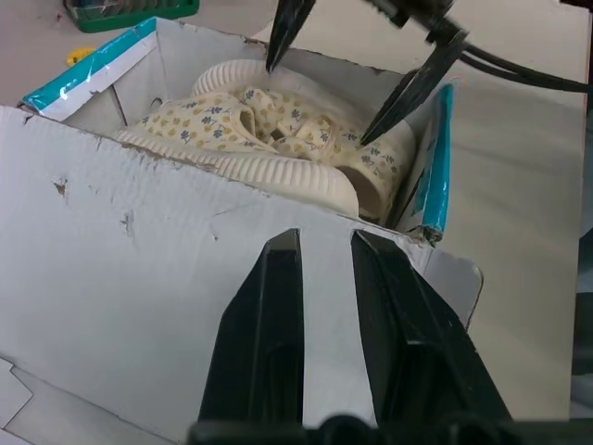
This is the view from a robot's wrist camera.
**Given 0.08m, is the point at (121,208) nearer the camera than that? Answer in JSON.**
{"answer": false}

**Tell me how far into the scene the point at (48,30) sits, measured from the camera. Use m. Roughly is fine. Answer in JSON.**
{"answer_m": 0.38}

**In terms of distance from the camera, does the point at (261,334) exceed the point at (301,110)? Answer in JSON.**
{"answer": false}

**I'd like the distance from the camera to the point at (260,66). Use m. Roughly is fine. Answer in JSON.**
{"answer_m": 0.23}

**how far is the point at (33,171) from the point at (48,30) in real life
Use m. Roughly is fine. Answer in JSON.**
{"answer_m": 0.33}

